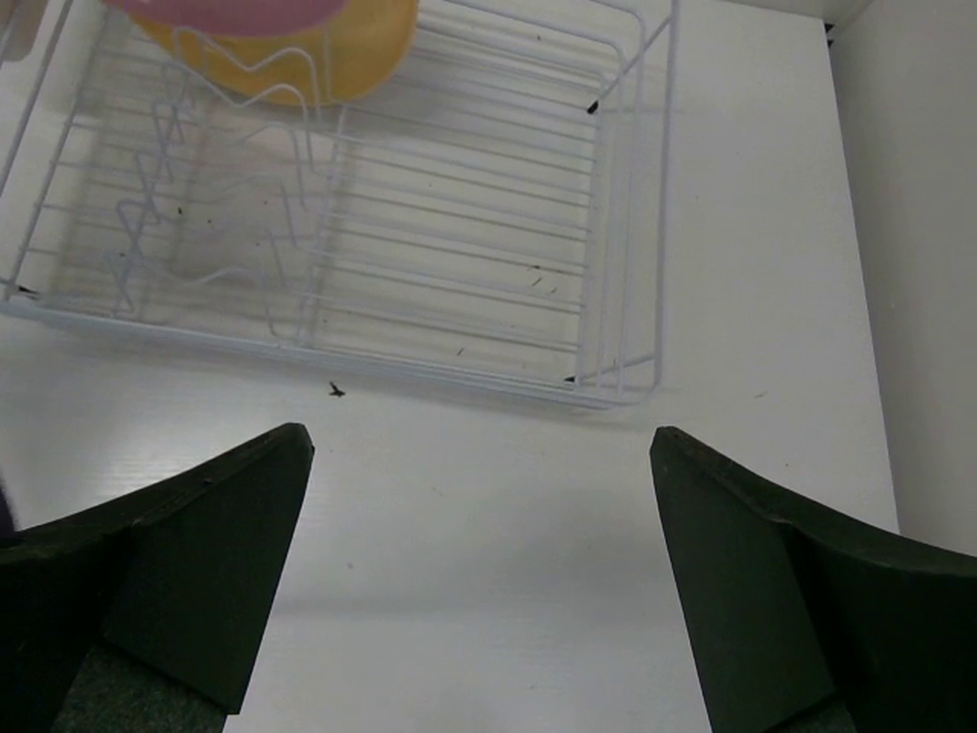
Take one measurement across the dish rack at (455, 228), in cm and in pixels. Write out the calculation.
Actual size ≈ 44.8 cm
Edges: (43, 177), (664, 205)
Size in the image = √((664 - 43)² + (205 - 177)²) = 622 px
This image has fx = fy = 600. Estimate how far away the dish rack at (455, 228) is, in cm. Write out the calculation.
Depth = focal length · actual size / size in the image = 600 · 44.8 / 622 = 43.2 cm
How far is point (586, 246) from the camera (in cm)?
46.7
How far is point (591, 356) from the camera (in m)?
0.447
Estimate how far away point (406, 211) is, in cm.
44.4
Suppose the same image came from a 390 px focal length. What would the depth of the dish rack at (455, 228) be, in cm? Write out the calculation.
Depth = focal length · actual size / size in the image = 390 · 44.8 / 622 = 28.1 cm
